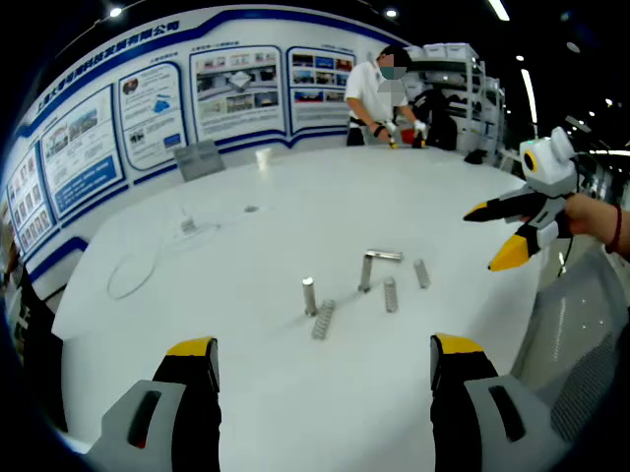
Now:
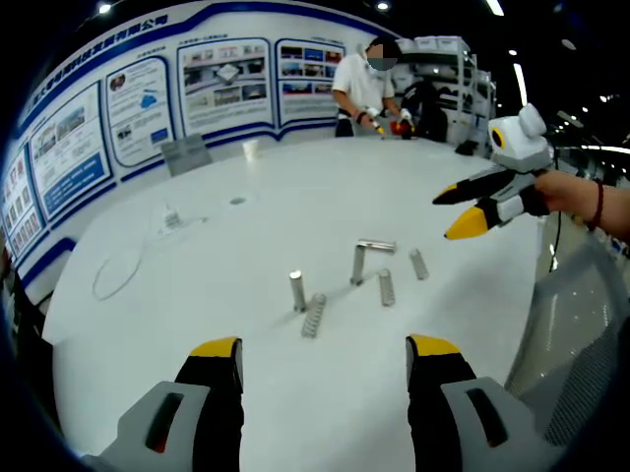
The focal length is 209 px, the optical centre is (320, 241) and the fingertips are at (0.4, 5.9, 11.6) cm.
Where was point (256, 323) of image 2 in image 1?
[267, 325]
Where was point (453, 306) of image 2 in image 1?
[450, 312]
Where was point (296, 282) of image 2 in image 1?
[308, 288]
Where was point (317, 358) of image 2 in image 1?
[326, 359]
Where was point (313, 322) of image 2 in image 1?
[322, 326]
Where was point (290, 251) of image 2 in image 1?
[302, 259]
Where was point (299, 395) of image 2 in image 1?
[307, 393]
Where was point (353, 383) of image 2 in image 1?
[358, 383]
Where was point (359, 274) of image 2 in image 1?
[367, 282]
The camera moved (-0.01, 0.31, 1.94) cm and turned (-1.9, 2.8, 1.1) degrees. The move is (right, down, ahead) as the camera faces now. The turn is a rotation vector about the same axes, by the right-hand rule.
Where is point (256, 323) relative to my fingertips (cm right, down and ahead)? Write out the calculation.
In image 1: (267, 325)
Lens distortion: small
With the camera's turn undone = (267, 325) rotated by (1.9, -2.8, -1.1) degrees = (258, 319)
Parallax in y = 319 - 323 = -4 px, too small to triangulate
Depth ≈ 21.9 cm
Right of the camera ≈ -7.4 cm
Down from the camera ≈ 9.4 cm
Offset = (right, down, depth) - fingertips = (-7.4, 9.4, 21.9) - (0.4, 5.9, 11.6) = (-7.8, 3.5, 10.3) cm
Is that point where the fingertips would close? no
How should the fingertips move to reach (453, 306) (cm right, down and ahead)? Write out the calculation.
In image 1: (450, 312)
Lens distortion: too large to triangulate
Depth ≈ 22.0 cm
Right of the camera ≈ 17.0 cm
Down from the camera ≈ 8.4 cm
Offset = (right, down, depth) - fingertips = (17.0, 8.4, 22.0) - (0.4, 5.9, 11.6) = (16.6, 2.5, 10.4) cm
Is that point where the fingertips would close? no
